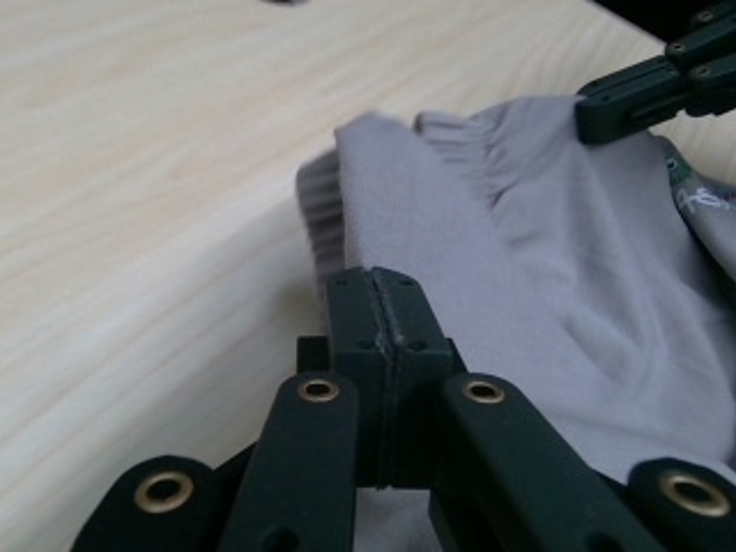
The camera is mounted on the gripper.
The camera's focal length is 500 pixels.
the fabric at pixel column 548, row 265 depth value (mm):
223
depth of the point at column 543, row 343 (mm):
180
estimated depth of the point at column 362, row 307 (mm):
94
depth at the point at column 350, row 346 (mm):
82
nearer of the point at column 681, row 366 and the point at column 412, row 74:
point at column 681, row 366
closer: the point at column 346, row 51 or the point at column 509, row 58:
point at column 346, row 51
